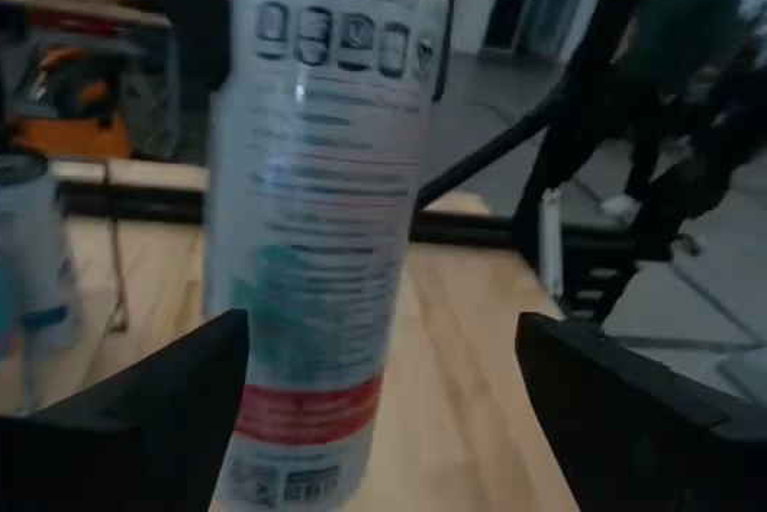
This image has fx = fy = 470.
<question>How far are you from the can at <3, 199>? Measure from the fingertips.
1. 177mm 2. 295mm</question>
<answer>2</answer>
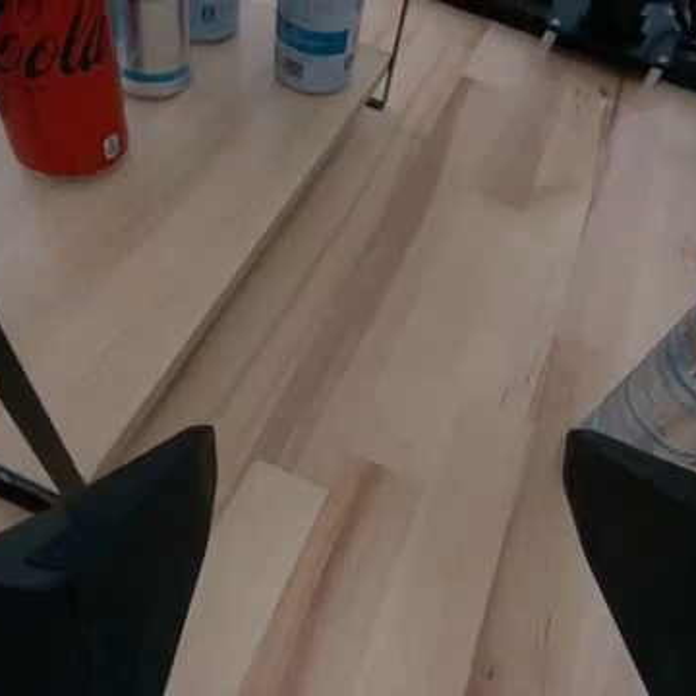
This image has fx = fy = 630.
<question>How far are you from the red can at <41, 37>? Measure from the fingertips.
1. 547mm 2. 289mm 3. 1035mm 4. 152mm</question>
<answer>2</answer>
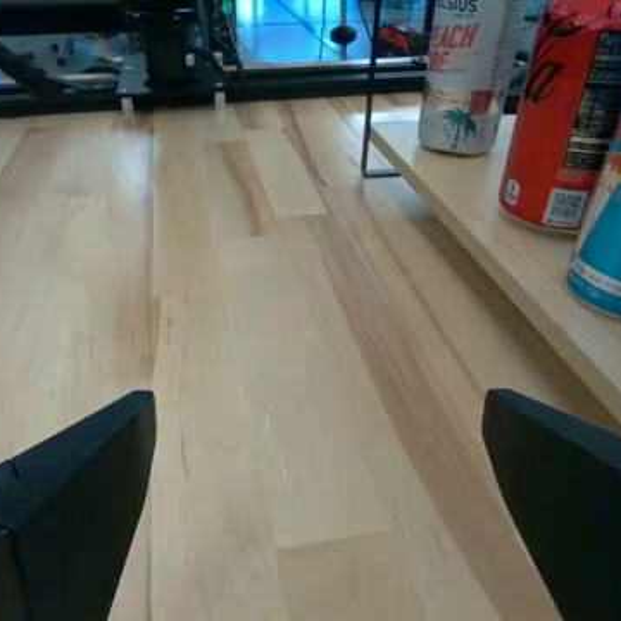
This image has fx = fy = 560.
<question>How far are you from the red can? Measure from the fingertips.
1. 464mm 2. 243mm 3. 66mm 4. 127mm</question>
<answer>2</answer>
